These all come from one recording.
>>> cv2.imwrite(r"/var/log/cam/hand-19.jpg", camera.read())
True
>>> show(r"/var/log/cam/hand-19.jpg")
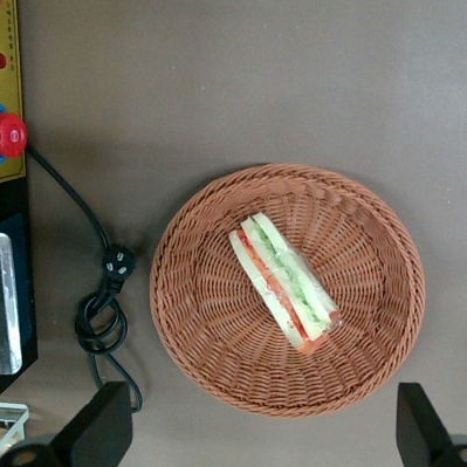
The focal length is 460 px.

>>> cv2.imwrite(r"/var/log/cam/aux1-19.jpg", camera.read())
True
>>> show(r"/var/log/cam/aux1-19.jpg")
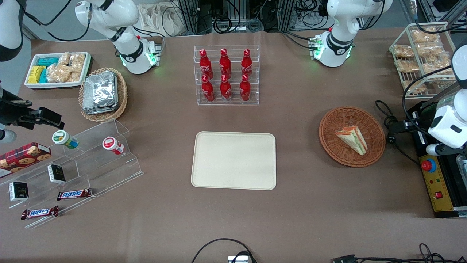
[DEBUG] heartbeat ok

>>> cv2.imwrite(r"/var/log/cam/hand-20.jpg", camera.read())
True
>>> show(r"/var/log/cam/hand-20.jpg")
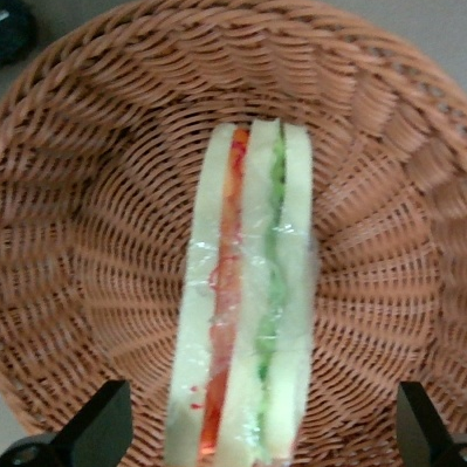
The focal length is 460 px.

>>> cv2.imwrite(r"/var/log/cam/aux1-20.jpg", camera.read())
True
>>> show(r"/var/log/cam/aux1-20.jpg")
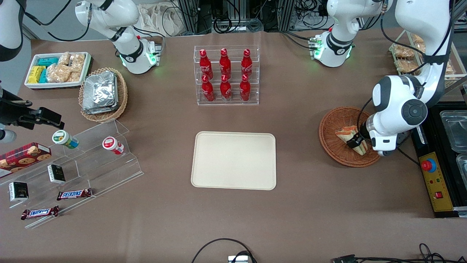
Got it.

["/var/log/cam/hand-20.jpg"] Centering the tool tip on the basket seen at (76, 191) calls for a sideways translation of 12 cm left.
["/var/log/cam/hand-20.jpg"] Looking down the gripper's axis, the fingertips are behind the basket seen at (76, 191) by 11 cm.
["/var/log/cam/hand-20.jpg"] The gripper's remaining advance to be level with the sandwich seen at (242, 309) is 1 cm.
